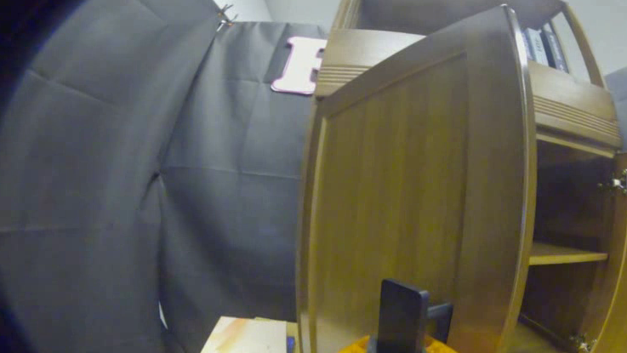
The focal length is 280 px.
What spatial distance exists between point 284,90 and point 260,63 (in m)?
0.134

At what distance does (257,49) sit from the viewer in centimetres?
73.4

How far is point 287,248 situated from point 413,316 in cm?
58.2

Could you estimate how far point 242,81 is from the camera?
71.5cm

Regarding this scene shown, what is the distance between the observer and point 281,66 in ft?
2.358

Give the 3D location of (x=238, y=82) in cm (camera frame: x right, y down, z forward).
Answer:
(-22.6, -30.1, 71.5)

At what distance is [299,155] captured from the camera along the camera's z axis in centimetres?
66.9

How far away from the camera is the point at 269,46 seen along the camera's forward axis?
732mm

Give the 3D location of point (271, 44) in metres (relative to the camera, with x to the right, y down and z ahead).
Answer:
(-0.153, -0.447, 0.732)

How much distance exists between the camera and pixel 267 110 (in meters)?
0.697

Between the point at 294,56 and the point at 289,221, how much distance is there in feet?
1.695

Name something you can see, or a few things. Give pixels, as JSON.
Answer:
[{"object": "dark handle", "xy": [402, 310]}]

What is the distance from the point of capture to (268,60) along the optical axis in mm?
723

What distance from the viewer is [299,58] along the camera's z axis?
0.721 meters
